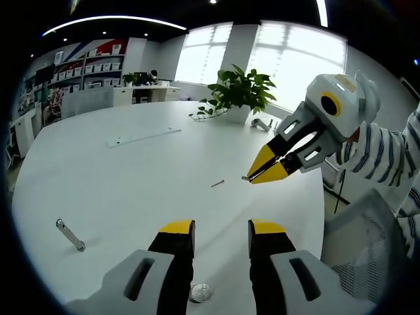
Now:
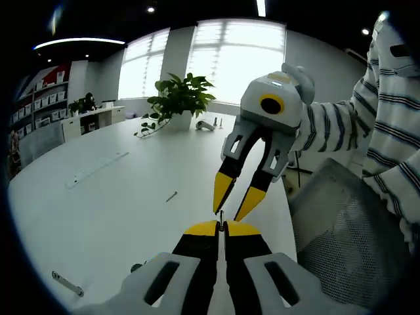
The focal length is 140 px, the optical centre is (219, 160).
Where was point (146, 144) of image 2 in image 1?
[200, 127]
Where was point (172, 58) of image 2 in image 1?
[235, 52]
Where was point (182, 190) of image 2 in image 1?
[228, 180]
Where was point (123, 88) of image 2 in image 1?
[181, 71]
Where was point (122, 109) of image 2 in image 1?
[177, 90]
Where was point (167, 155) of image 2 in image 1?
[219, 143]
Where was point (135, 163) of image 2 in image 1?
[185, 141]
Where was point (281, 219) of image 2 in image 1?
[314, 236]
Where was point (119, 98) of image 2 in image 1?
[176, 80]
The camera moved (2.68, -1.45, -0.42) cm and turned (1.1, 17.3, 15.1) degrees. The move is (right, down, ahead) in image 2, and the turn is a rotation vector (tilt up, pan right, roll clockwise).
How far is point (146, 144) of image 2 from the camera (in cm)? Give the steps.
In image 1: (200, 127)
Lens distortion: too large to triangulate
Depth: about 55.1 cm
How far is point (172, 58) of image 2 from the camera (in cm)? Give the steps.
In image 1: (235, 52)
Lens distortion: too large to triangulate
Depth: about 211.8 cm
